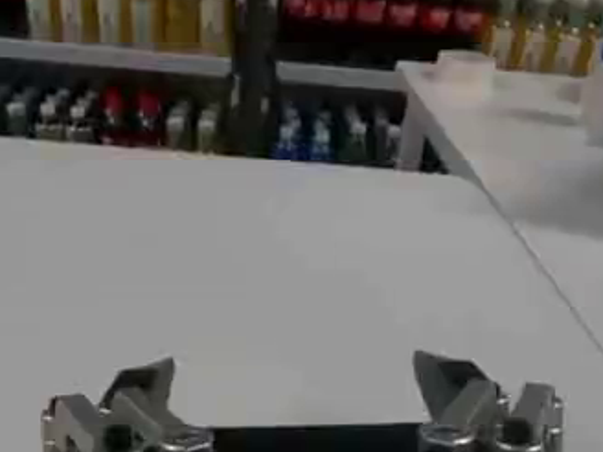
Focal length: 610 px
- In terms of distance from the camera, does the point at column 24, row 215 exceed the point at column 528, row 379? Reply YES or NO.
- YES
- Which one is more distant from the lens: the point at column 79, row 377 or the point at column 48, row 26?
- the point at column 48, row 26
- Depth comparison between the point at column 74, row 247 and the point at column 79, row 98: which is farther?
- the point at column 79, row 98
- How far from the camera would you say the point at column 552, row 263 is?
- 49.5 cm
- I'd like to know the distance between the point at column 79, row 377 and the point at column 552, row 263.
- 36.9 cm
